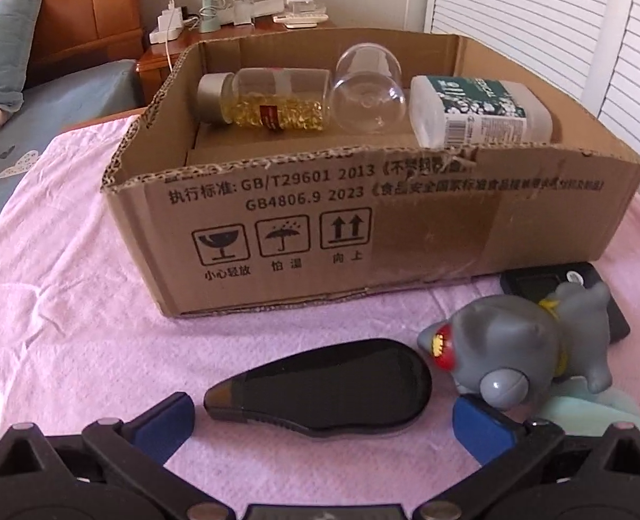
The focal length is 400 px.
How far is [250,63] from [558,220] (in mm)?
280

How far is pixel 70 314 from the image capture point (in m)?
0.178

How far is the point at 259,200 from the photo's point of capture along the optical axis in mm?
137

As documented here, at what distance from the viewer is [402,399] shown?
0.449 feet

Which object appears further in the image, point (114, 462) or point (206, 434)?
point (206, 434)

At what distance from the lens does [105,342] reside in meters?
0.165

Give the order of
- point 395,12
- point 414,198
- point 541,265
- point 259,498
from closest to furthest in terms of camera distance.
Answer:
point 259,498 < point 414,198 < point 541,265 < point 395,12

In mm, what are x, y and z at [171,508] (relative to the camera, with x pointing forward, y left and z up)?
(57, 27, -44)

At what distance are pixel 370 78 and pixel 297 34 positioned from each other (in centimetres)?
11.9

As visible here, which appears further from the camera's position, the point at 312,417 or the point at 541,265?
the point at 541,265

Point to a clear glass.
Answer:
[368,88]

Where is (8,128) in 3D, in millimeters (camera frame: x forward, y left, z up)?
(592, 637, 294)

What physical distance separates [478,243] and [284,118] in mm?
160

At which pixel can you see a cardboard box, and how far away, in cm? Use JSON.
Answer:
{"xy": [307, 223], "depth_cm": 14.8}

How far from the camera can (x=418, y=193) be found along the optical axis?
0.478ft

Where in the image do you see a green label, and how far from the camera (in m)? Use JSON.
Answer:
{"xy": [482, 108], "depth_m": 0.211}

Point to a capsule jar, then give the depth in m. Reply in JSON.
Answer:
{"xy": [265, 101], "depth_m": 0.253}

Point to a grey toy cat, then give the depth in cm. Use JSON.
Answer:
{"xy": [519, 345], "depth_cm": 11.5}

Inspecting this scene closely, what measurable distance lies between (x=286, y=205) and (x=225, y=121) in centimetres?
16.3

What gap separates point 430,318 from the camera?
175mm

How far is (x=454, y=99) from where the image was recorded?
0.709 ft

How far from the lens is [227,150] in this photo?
250mm
